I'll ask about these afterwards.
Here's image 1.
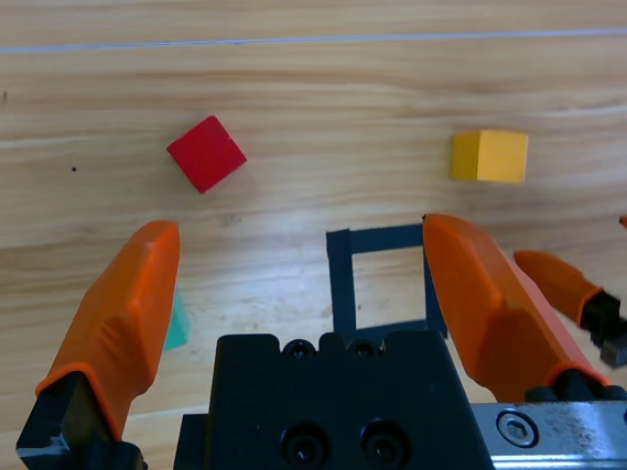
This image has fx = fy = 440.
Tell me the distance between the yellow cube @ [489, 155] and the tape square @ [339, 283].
0.152 m

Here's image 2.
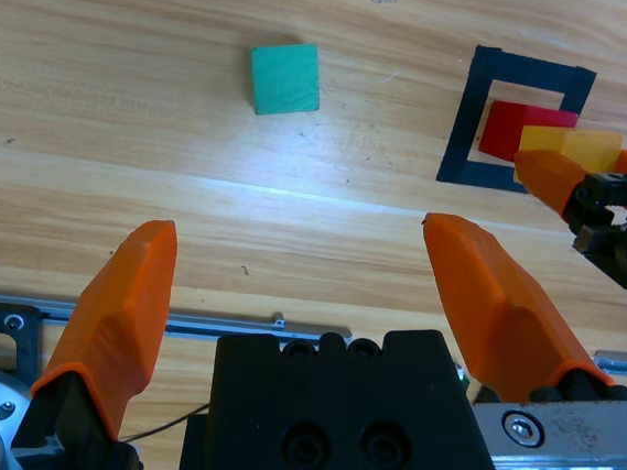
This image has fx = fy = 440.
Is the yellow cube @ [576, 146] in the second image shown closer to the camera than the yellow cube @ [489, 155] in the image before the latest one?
yes

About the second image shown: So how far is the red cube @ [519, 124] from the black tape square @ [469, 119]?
0.039 m

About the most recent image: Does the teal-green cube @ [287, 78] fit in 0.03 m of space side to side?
no

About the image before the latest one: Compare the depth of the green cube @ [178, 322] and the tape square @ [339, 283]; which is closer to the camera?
the green cube

